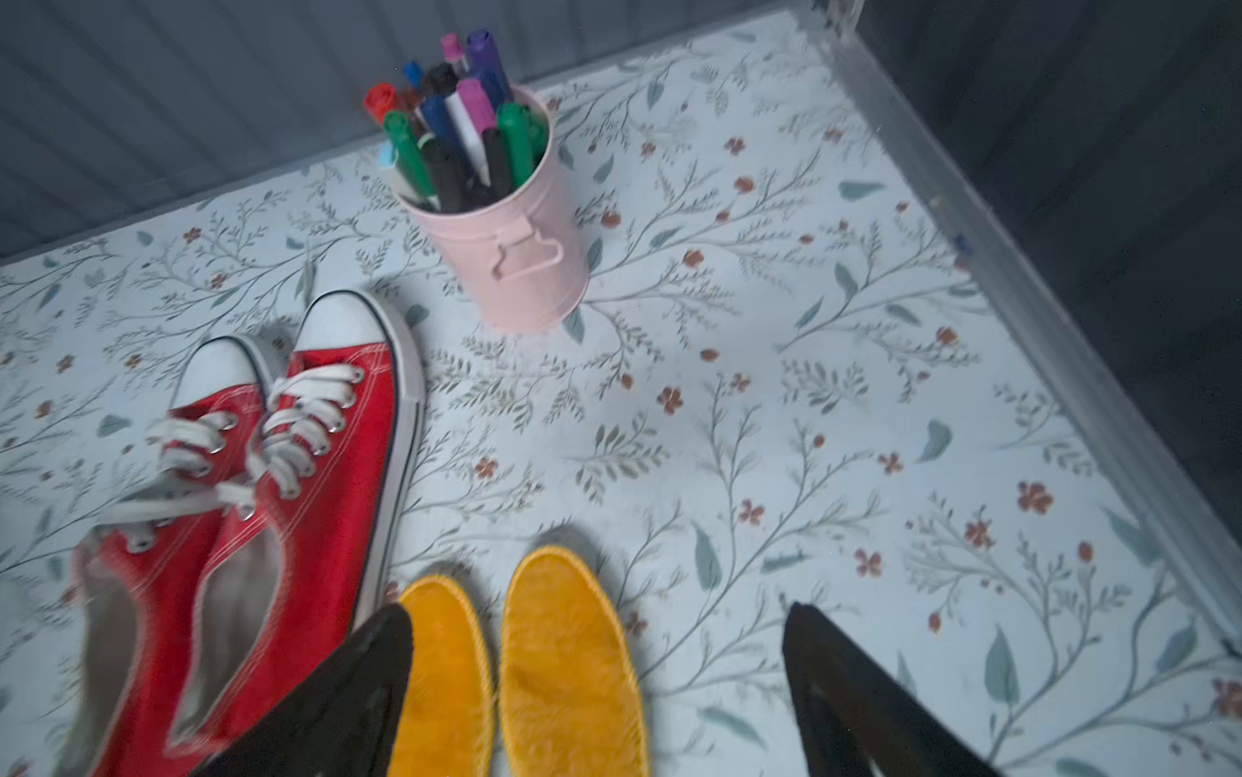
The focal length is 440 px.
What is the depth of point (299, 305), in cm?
36.7
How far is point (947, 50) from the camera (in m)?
0.324
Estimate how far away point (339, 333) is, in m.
0.299
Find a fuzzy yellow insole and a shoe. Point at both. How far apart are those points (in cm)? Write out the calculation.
Fuzzy yellow insole: at (571, 705), depth ≈ 22.0 cm
Shoe: at (299, 557), depth ≈ 23.3 cm
Gap across the image ≈ 16.0 cm
Depth gap = 23.3 - 22.0 = 1.3 cm
Total distance = sqrt(gap across the image^2 + depth gap^2) = sqrt(16.0^2 + 1.3^2) = 16.1 cm
